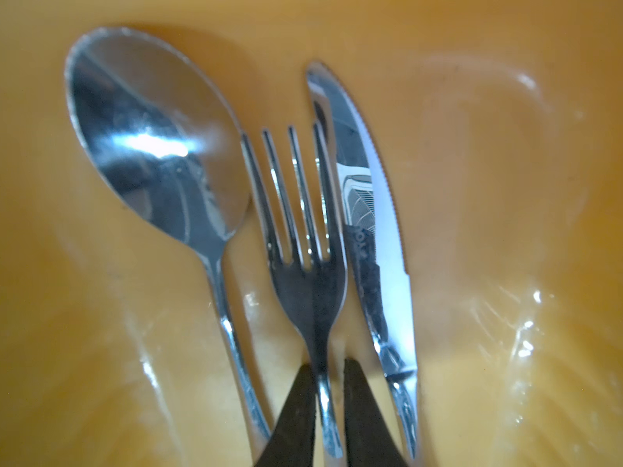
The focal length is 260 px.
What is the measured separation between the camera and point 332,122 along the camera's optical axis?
62 mm

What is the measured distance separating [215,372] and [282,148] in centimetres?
7.8

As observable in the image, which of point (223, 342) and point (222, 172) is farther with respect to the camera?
point (223, 342)

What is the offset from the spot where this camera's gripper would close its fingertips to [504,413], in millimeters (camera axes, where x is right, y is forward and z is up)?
(69, 2, -16)

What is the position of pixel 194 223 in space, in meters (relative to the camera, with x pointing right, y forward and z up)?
(-0.030, 0.069, 0.003)

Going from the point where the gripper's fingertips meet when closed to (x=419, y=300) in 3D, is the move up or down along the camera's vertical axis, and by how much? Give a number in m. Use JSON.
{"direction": "up", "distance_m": 0.028}

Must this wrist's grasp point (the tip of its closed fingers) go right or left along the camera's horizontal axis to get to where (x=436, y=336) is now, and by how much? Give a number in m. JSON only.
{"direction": "right", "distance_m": 0.037}

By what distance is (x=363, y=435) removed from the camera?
2.47 inches

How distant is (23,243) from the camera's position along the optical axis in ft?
0.215

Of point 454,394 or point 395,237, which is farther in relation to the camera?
point 454,394

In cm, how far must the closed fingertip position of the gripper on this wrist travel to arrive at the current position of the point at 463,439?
6.3

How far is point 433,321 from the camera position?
0.083 meters

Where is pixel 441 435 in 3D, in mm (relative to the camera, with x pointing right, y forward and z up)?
(51, 102, -74)

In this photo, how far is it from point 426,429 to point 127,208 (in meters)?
0.125

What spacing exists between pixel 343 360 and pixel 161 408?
7.1cm

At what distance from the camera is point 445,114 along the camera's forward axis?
62 mm

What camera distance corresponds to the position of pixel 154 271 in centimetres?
8.3

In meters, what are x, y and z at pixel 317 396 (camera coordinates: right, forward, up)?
(0.002, 0.089, -0.051)

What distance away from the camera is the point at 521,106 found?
0.060m

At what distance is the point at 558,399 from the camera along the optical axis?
0.083m

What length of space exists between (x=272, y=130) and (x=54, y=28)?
5.2cm

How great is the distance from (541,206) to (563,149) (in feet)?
0.047

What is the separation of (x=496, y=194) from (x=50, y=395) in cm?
12.7

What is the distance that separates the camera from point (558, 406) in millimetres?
83

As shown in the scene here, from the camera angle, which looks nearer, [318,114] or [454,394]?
[318,114]
